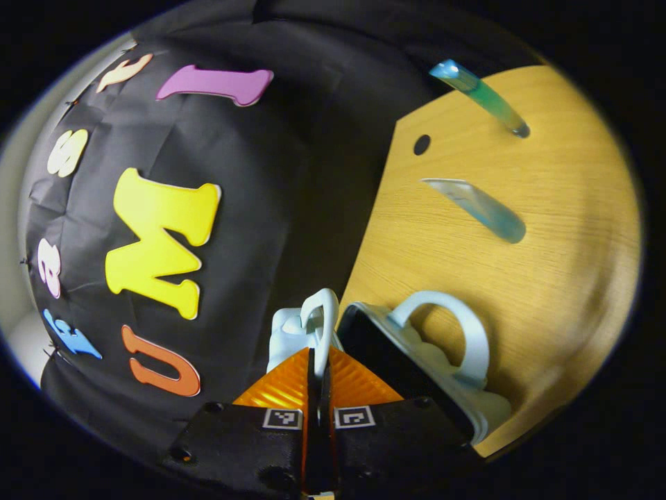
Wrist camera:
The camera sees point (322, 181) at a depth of 46.7 centimetres.
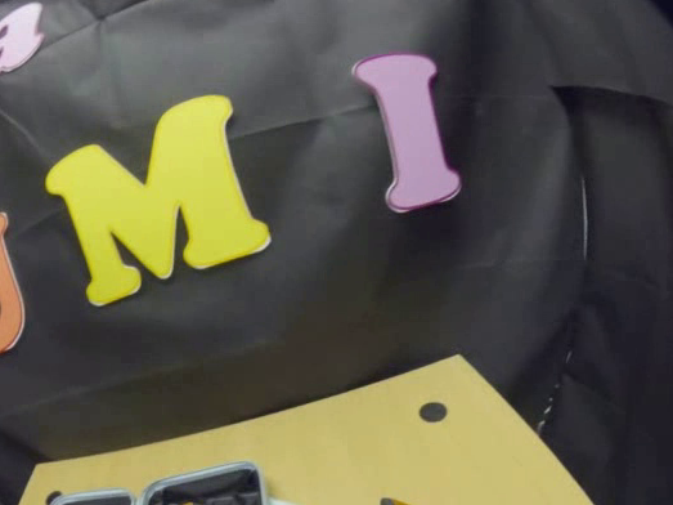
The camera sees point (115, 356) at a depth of 66.7 centimetres.
